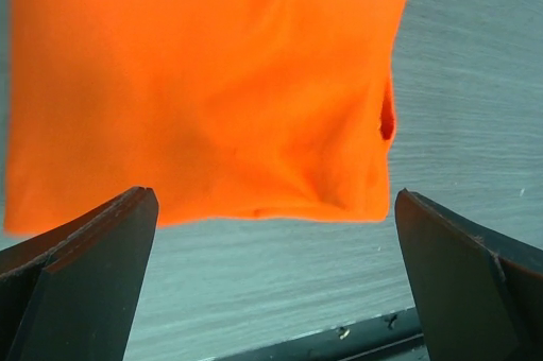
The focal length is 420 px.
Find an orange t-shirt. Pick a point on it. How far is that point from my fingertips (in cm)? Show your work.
Where the fingertips would meet: at (275, 198), depth ≈ 14.9 cm
Orange t-shirt: at (204, 32), depth ≈ 18.9 cm
Forward = object depth - fingertip depth = 18.9 - 14.9 = 4.0 cm
Right of the fingertips ≈ -3.3 cm
Down from the fingertips ≈ -7.0 cm
Distance = √(forward² + right² + down²) = √(4.0² + (-3.3)² + (-7.0)²) = 8.7 cm
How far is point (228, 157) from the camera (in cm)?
20.5
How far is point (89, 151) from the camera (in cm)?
17.8
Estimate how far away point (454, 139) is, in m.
0.336
